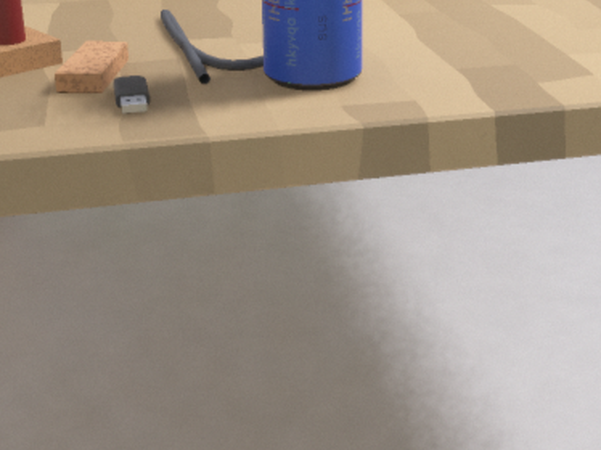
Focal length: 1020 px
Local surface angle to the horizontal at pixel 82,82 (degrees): 90 deg
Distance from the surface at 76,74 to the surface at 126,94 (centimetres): 4 cm
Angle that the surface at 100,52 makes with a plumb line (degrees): 90 deg
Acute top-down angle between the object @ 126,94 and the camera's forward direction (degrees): 11 deg
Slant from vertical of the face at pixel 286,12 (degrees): 0 deg
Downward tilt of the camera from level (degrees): 26 deg
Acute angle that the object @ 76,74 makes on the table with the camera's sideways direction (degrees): 86 deg
